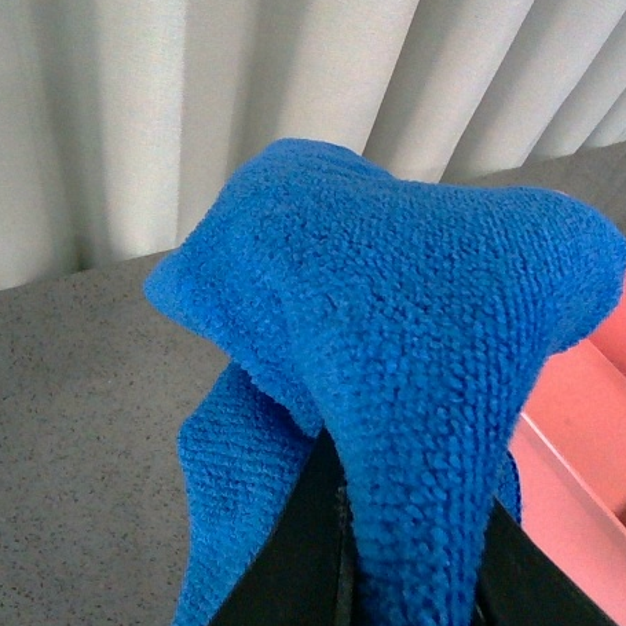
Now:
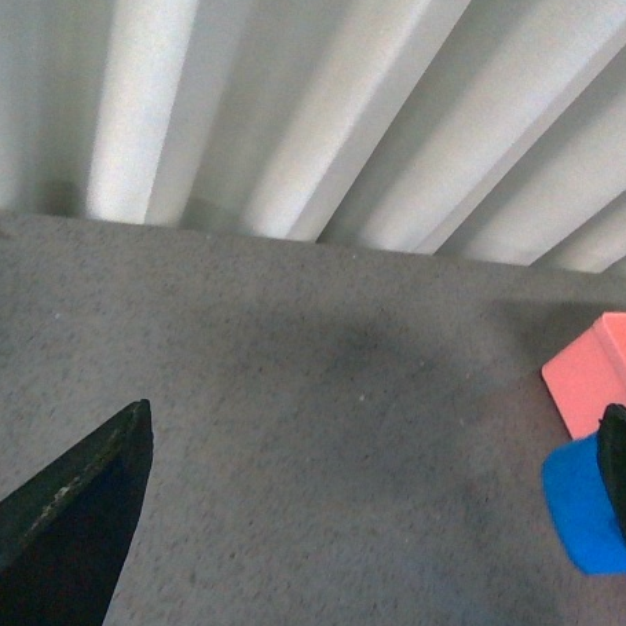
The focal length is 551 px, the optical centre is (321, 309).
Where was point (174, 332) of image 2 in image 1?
out of view
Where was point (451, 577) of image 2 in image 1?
out of view
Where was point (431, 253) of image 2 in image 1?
hidden
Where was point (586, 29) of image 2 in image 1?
out of view
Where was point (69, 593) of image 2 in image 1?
on the gripper
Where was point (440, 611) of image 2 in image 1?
out of view
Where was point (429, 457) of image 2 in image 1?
hidden
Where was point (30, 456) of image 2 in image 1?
out of view
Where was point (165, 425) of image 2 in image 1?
out of view
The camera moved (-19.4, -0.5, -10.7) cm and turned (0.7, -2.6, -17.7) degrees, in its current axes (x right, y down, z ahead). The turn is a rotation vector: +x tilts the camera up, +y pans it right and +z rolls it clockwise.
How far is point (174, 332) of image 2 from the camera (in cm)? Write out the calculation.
Match in image 1: out of view, so can't triangulate
Estimated depth ≈ 46.3 cm
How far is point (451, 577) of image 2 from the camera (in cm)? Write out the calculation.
Match in image 1: out of view, so can't triangulate
Estimated depth ≈ 43.6 cm
